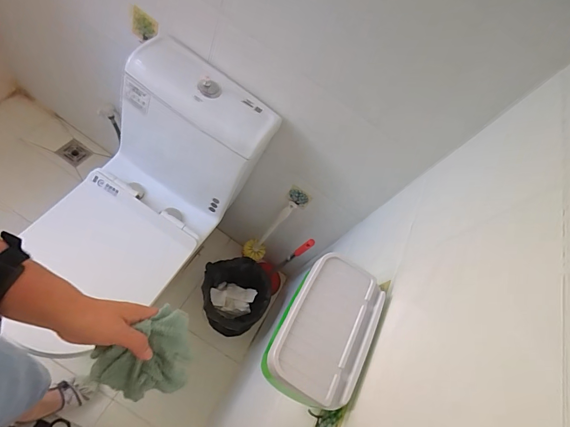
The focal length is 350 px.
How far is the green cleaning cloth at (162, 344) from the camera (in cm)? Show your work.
Edges: (90, 354), (190, 354)
Actual size ≈ 12.3 cm
Size in pixels = 190 − 90 = 100 px
Depth = focal length × actual size ÷ size in pixels = 350 × 12.3 ÷ 100 = 43.0 cm
